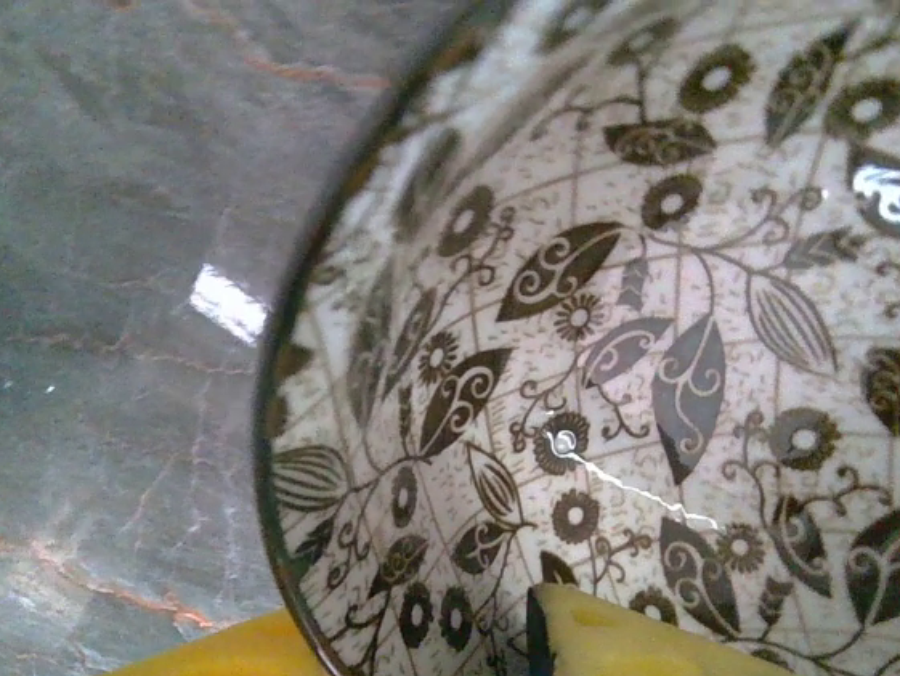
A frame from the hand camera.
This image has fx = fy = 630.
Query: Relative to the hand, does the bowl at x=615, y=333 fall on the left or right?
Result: right
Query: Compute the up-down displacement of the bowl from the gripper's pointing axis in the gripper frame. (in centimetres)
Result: up 3.3 cm
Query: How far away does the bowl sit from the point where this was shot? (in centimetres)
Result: 10.8 cm
